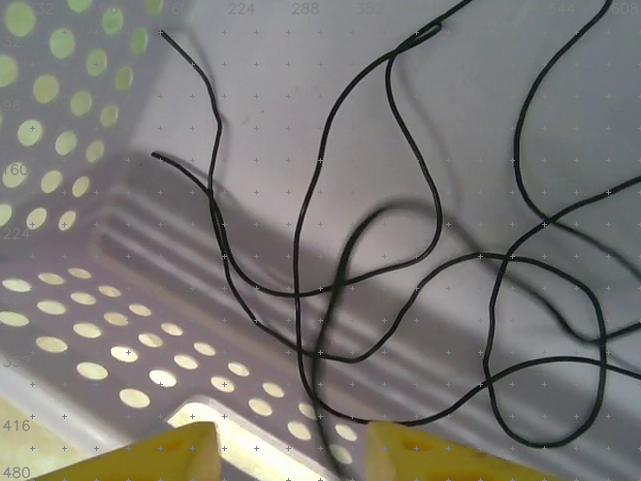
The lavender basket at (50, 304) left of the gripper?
Yes.
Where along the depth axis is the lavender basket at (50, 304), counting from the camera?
148 millimetres.
